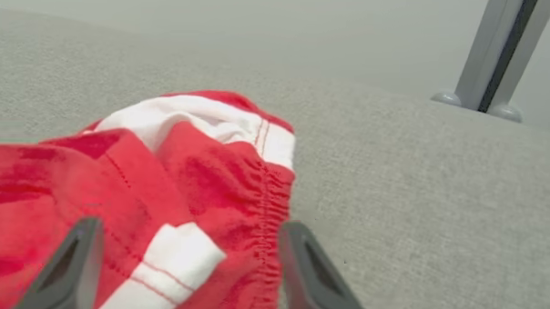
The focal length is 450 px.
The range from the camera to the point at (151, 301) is 0.11 m.
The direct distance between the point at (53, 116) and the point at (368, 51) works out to 0.46 m.
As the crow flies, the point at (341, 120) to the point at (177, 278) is 0.22 m.
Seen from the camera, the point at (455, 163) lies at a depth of 0.28 m.
